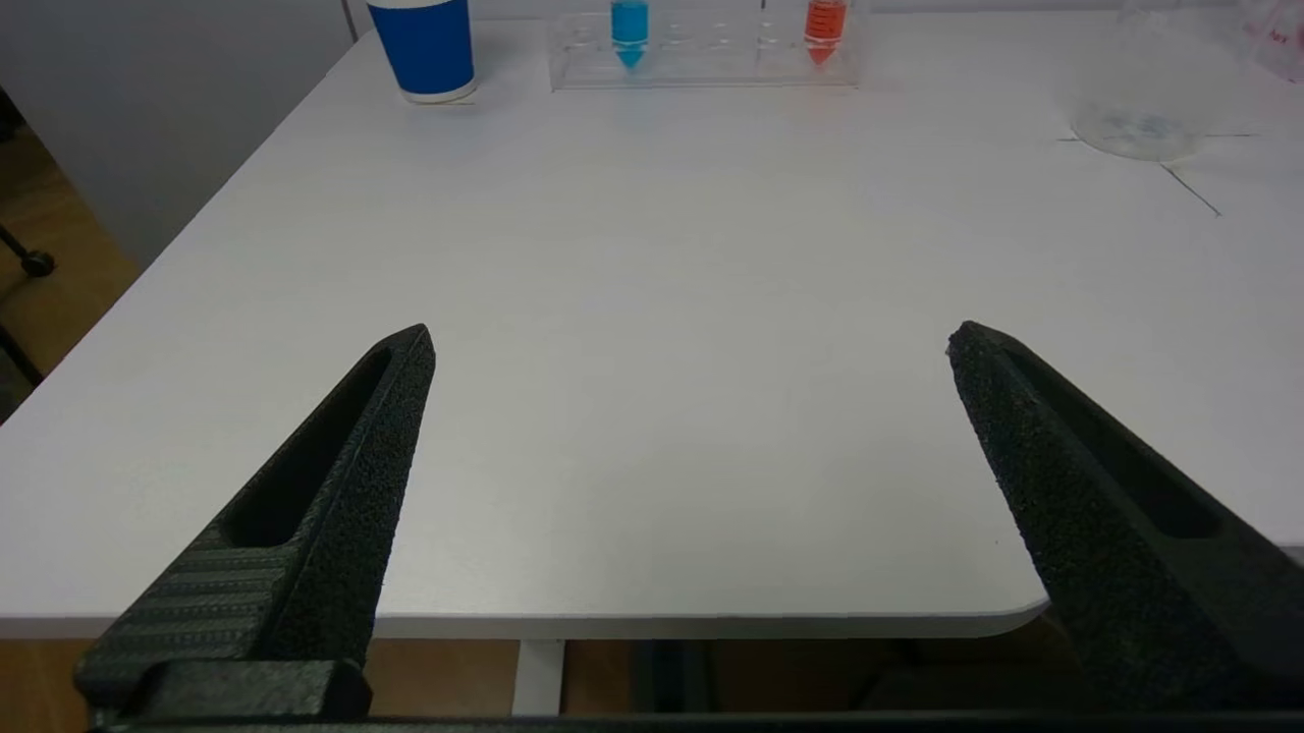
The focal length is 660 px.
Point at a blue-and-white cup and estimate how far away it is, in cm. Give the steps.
Pixel: (428, 64)
Opposite edges: (387, 53), (471, 45)
Apparent size = √((471 − 387)² + (53 − 45)²) = 84 px
Real size ≈ 6.2 cm
Distance from the camera = focal length × real size ÷ apparent size = 660 × 6.2 ÷ 84 = 48.7 cm
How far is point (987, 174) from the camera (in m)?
0.413
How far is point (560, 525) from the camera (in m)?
0.245
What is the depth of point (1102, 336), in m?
0.306
